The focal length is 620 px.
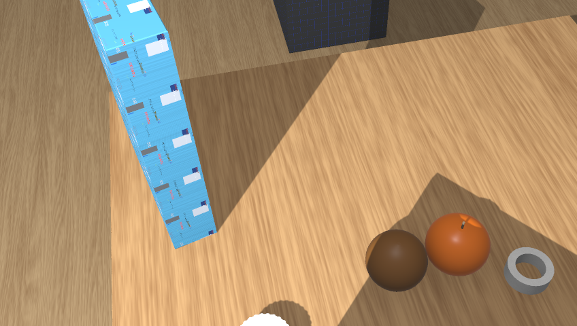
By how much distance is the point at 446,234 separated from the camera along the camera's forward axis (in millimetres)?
657

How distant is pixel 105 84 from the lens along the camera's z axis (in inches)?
83.18

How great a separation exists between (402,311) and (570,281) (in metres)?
0.190

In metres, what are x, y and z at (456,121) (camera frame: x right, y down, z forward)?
(0.229, -0.057, 0.844)

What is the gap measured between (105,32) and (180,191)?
20.5cm

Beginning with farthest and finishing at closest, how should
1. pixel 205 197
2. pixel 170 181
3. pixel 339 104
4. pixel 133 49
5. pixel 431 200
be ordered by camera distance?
pixel 339 104
pixel 431 200
pixel 205 197
pixel 170 181
pixel 133 49

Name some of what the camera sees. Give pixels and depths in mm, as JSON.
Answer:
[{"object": "ball", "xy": [396, 260], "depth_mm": 638}, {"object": "box", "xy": [153, 111], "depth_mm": 570}]

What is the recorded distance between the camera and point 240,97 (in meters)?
0.895

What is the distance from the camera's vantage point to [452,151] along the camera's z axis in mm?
810

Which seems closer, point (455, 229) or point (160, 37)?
point (160, 37)

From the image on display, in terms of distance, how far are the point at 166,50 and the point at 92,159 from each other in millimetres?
1456

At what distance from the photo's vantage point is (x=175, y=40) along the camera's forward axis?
2.249m

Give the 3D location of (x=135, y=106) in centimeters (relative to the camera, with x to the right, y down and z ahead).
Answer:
(-13.7, -5.0, 55.7)

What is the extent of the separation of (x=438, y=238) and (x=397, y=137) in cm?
20.5

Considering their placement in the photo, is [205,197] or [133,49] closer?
[133,49]

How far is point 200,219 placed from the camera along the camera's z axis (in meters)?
0.713

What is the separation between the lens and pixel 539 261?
684 mm

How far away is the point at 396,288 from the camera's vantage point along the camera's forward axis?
25.65 inches
